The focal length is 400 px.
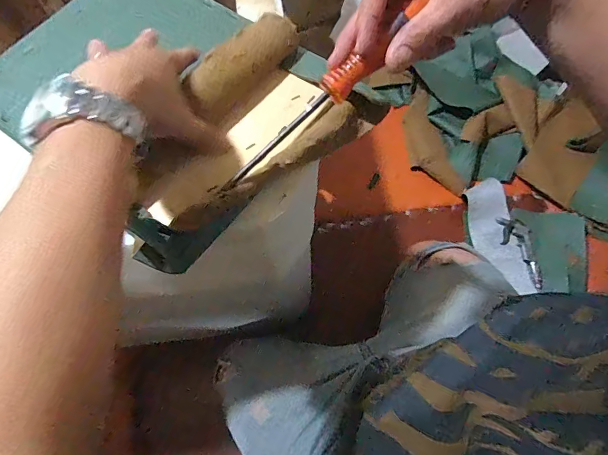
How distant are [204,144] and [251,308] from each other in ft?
1.564

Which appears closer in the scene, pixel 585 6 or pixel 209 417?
pixel 585 6

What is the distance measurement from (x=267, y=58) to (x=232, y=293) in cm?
49.1

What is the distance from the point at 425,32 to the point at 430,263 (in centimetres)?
48.1

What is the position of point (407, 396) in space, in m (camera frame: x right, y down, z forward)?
(0.096, 0.158, 0.367)

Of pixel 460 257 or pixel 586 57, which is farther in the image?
pixel 460 257

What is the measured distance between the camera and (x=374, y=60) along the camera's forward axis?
12.28 inches

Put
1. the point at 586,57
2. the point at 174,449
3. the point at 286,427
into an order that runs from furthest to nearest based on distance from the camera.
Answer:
the point at 174,449, the point at 286,427, the point at 586,57

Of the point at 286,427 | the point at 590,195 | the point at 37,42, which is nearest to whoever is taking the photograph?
the point at 37,42

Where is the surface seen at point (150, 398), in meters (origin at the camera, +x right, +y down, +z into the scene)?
(-0.335, 0.376, 0.841)

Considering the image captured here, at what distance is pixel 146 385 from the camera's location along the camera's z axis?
0.851 metres

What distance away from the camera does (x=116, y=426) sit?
2.547 ft

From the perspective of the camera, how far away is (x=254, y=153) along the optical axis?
0.383 meters

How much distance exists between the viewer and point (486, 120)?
980 mm

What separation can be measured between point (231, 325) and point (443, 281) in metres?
0.399

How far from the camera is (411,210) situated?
967mm

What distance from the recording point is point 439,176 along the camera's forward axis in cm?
98.7

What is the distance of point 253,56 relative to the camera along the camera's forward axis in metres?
0.385

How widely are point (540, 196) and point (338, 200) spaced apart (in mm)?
470

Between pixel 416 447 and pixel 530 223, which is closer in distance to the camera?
pixel 416 447

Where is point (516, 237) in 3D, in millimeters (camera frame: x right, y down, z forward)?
(473, 25, 905)

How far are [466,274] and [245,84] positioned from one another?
483 millimetres

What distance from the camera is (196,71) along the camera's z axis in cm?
36.4
